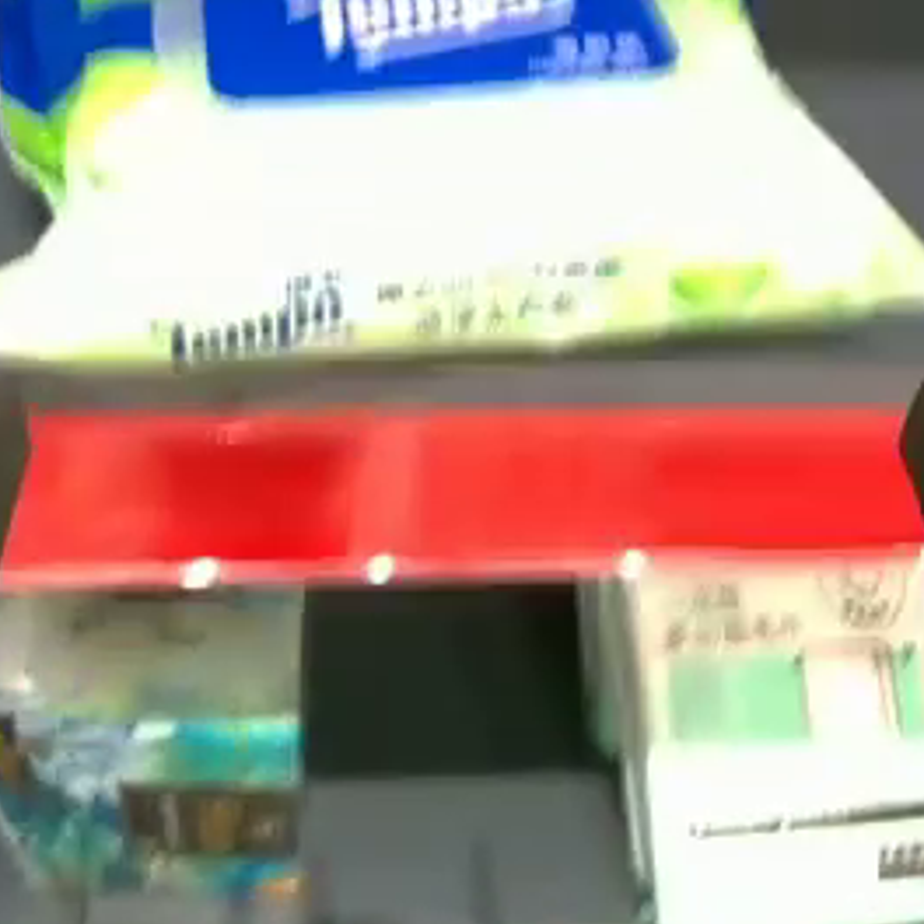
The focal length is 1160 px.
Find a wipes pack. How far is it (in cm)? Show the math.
Location: (386, 141)
Edges: (15, 165), (812, 122)
Size in the image = sqrt((812 - 15)**2 + (165 - 122)**2) = 798 px
True size ~ 16.9 cm
Distance = focal length * true size / size in the image = 1160 * 16.9 / 798 = 24.6 cm
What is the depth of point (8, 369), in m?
0.24
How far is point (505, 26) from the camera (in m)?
0.25
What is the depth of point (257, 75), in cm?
23.7
